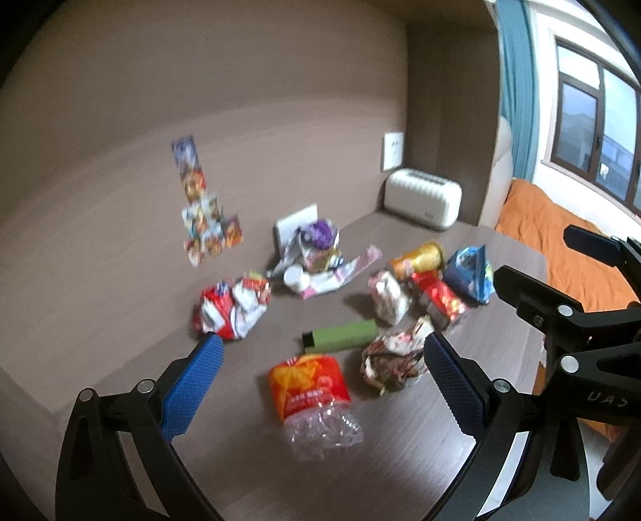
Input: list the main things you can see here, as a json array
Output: ["desk", "crumpled wrappers", "can", "green cylinder", "white rounded box", "stickers on wall", "wall socket or switch plate", "bed", "window", "curtain", "gripper"]
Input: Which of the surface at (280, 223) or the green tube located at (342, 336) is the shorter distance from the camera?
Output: The green tube located at (342, 336) is closer to the camera.
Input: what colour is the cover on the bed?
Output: the bed cover is orange.
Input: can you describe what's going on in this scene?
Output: a robot gripper with two black arms is reaching over a desk littered with crumpled wrappers, cans and other packaging. the desk sits against a wood-look wall with some small colourful pictures stuck on it. off to the right there's a bed by a window with a curtain.
